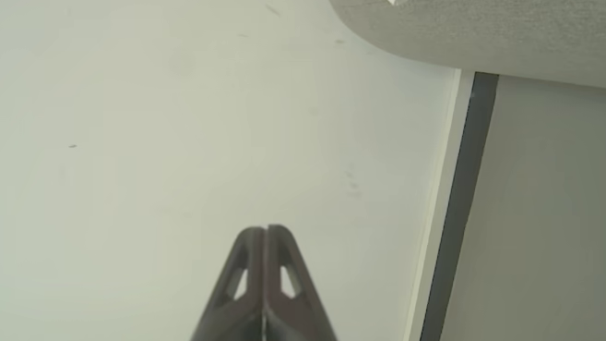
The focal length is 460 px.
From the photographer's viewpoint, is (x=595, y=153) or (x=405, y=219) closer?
(x=595, y=153)

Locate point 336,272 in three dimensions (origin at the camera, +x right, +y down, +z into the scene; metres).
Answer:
(0.052, 0.157, 0.694)

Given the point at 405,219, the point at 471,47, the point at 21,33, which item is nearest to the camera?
the point at 471,47

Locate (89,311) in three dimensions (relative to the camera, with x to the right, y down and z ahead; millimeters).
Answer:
(-292, 194, 597)

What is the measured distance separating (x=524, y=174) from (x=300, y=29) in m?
0.351

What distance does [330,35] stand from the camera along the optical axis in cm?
59.1

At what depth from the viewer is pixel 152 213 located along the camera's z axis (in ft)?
1.927

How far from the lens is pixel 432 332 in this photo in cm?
77.1

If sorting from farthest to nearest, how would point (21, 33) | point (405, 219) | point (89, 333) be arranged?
1. point (405, 219)
2. point (89, 333)
3. point (21, 33)

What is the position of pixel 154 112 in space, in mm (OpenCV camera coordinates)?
(-182, -71, 554)

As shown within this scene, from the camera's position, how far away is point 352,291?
0.714 meters

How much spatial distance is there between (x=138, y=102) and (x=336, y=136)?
26.3cm

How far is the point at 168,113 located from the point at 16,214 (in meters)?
0.226

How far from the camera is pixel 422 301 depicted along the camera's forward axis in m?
0.758

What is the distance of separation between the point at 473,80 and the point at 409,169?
154 millimetres

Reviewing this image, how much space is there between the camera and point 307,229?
25.84 inches

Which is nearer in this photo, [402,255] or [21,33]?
[21,33]

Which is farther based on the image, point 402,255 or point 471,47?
point 402,255

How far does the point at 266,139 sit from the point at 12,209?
32.8cm

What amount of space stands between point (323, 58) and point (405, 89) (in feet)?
0.423

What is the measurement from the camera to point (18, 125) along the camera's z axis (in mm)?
513

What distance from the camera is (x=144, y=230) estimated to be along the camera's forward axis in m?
0.591

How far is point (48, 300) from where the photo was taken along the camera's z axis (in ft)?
1.894
